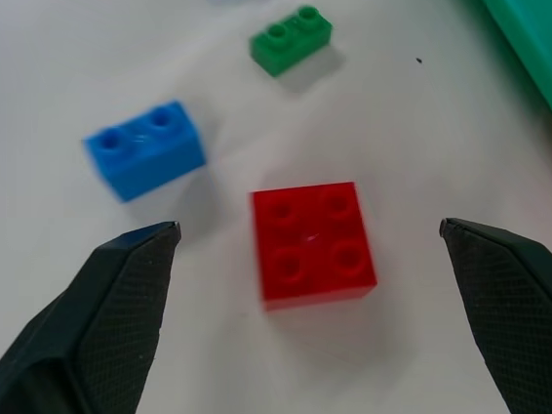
<question>Before the grasp: does the red block seen at (313, 242) fit within a 0.74 inches grip aperture? (yes/no)</question>
<answer>No.</answer>
<question>Need depth of the red block seen at (313, 242) from the camera. Round it.</question>
<answer>In this image, the depth of the red block seen at (313, 242) is roughly 4 inches.</answer>
